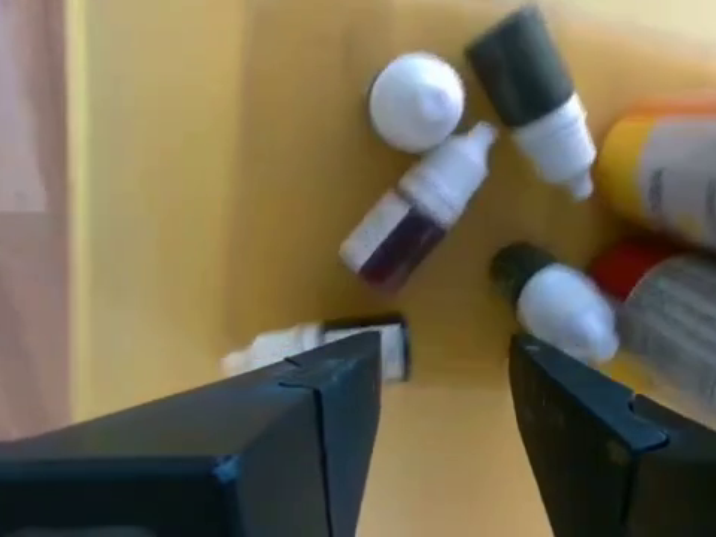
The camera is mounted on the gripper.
1. Give me the difference in range between point <443, 41> and point <657, 461>, the first being farther. Answer in centimeters.
7.0
2. Point <504, 322> and point <433, 217>: which of them is farther from the lens?
point <504, 322>
3. how far apart point <536, 437> and point <657, 461>
Answer in centimeters.
3.6
4. depth of point <60, 303>
Answer in centimeters.
13.6
5. Distance from camera to point <30, 49> minus distance to point <536, 437>: what is it in centimeters?
3.3
